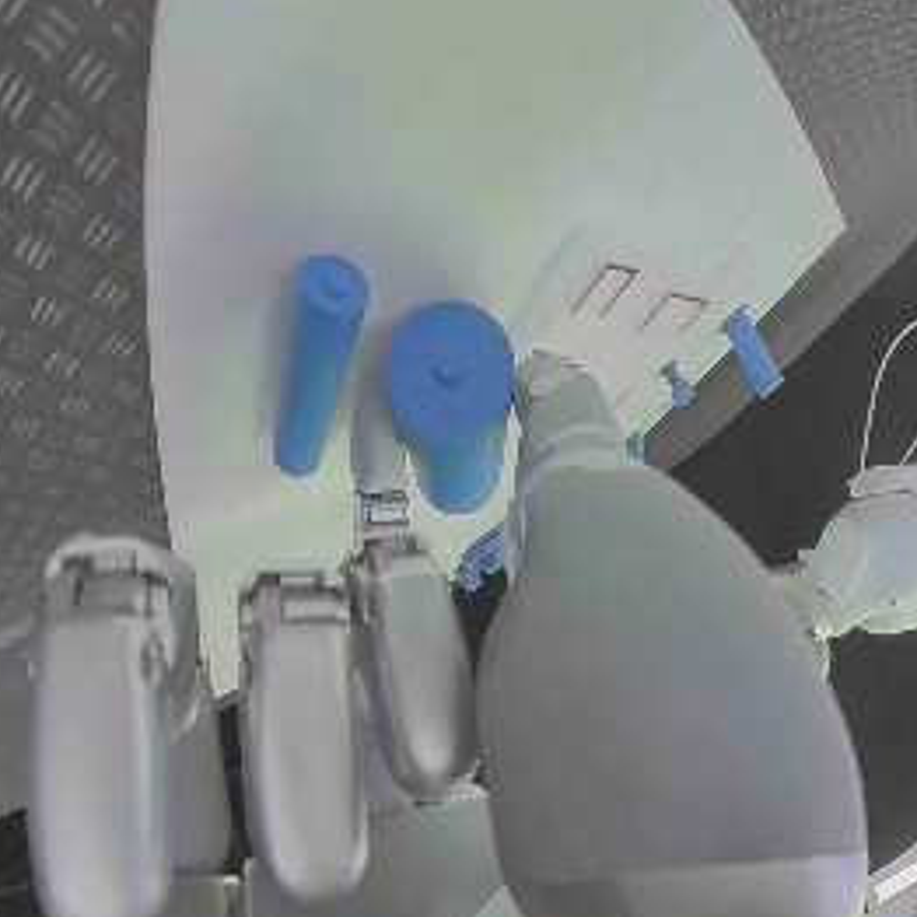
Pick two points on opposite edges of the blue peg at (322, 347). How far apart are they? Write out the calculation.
Real size: about 4.8 cm
Opposite edges: (305, 475), (335, 260)
Size in pixels = sqrt((335 - 305)^2 + (475 - 260)^2) = 217 px
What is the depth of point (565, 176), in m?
0.106
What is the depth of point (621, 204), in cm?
12.6
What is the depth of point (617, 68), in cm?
8.5
